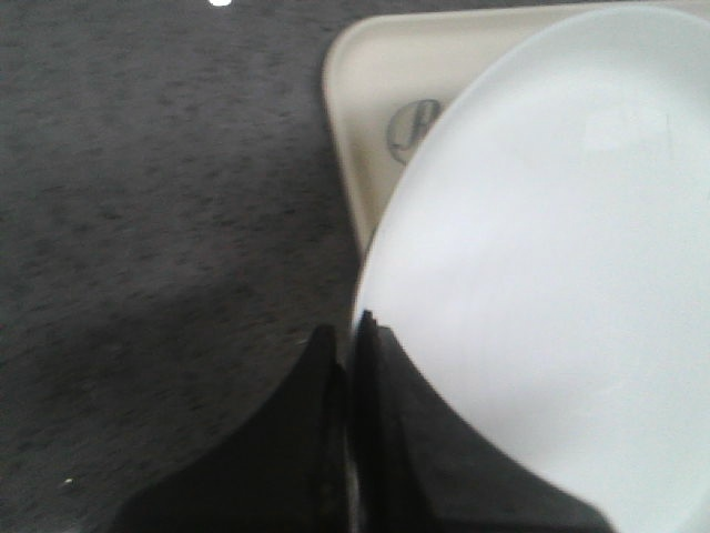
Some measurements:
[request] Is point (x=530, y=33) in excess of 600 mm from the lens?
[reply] No.
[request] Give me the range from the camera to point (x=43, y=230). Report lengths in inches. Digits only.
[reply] 7.8
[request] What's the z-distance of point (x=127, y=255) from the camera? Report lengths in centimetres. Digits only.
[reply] 20.5
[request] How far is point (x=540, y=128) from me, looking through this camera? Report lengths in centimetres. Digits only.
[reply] 16.0
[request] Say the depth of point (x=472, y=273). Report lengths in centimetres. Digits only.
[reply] 15.6
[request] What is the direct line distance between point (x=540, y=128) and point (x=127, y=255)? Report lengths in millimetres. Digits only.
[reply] 152
